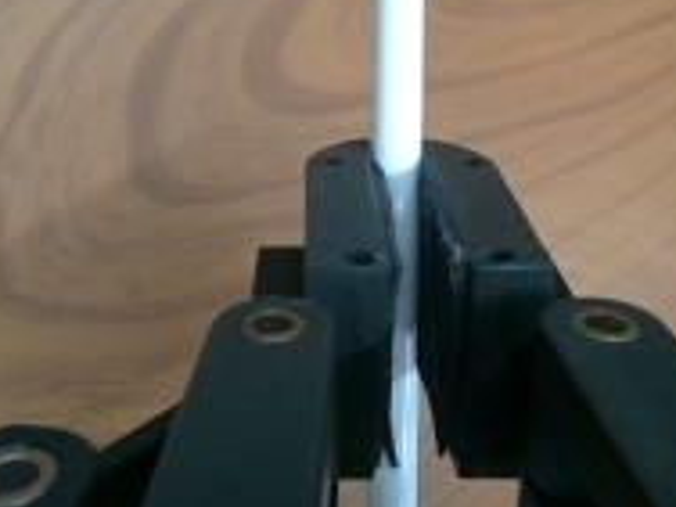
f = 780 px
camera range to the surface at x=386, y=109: 104 millimetres
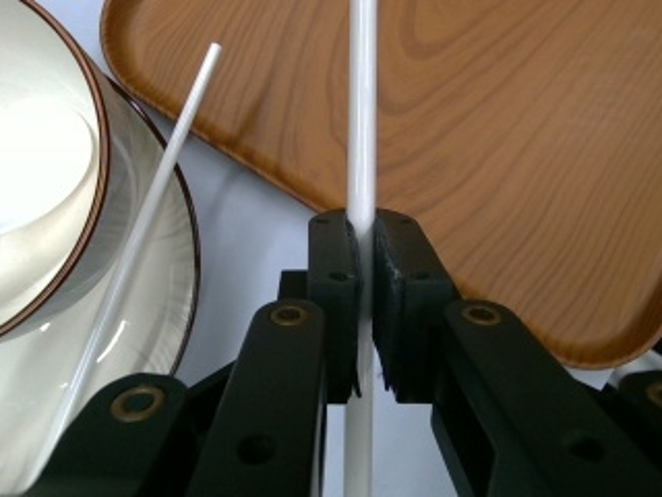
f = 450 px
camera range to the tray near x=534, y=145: 189 millimetres
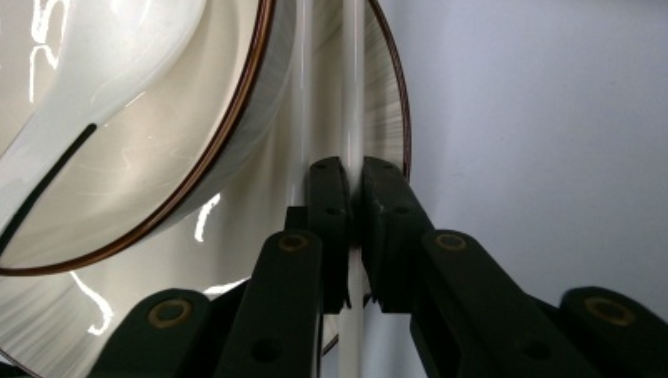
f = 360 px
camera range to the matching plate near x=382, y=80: 103 millimetres
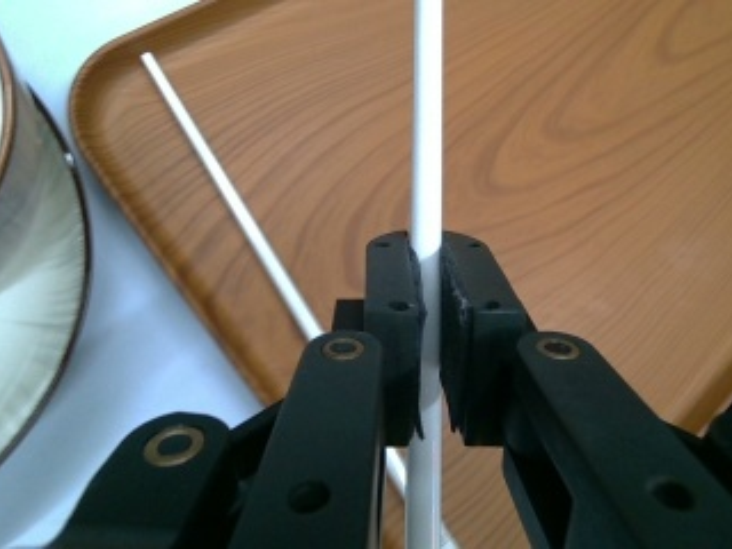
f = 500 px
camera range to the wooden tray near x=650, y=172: 236 millimetres
